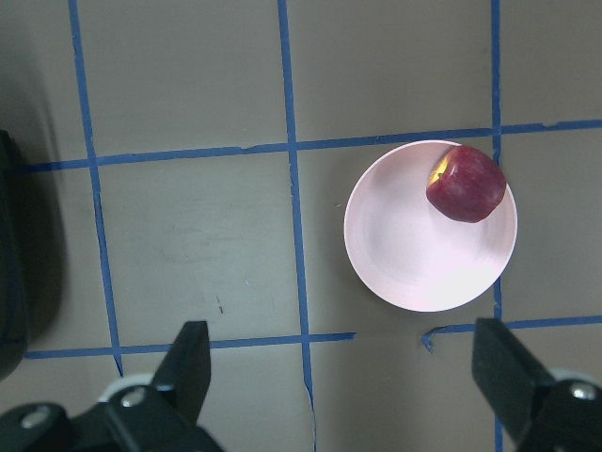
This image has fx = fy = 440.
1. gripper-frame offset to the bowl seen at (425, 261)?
right: 121 millimetres / down: 81 millimetres / forward: 363 millimetres
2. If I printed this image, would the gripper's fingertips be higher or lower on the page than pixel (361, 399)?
higher
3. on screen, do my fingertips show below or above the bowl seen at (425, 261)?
below
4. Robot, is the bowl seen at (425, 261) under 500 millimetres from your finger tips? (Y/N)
Y
